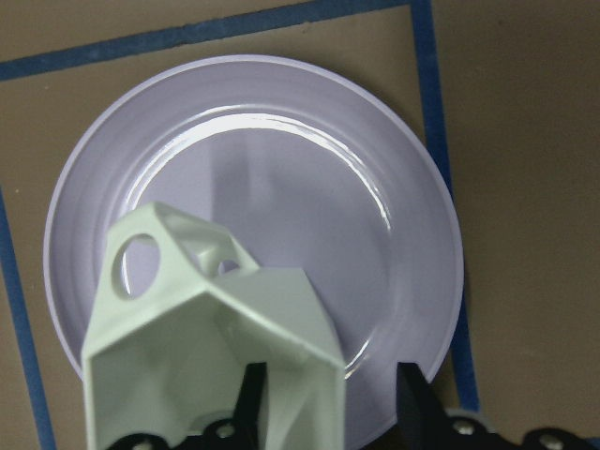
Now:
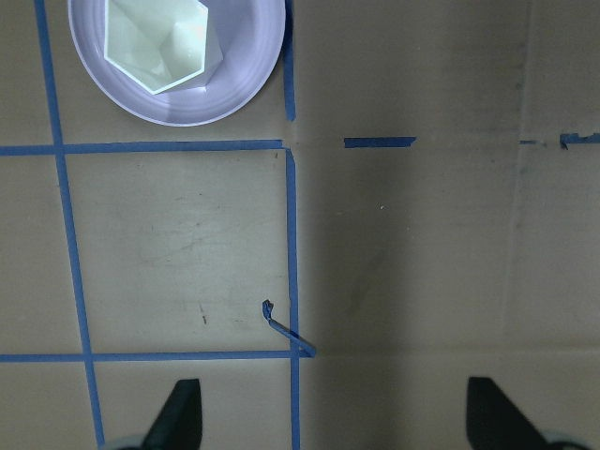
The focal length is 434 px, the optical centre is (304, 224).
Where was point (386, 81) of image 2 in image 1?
out of view
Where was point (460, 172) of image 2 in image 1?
out of view
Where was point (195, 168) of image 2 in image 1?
out of view
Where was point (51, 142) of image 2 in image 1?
out of view
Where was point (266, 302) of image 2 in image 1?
out of view
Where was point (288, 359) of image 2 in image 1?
out of view
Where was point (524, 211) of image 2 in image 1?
out of view
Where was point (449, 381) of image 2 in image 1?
out of view
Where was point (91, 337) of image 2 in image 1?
out of view
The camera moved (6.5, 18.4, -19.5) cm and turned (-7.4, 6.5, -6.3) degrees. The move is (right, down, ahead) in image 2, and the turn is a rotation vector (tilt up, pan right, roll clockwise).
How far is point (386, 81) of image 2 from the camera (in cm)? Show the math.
Match in image 1: out of view, so can't triangulate
Depth ≈ 43.3 cm
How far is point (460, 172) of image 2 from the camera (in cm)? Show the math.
Match in image 1: out of view, so can't triangulate
Depth ≈ 45.5 cm
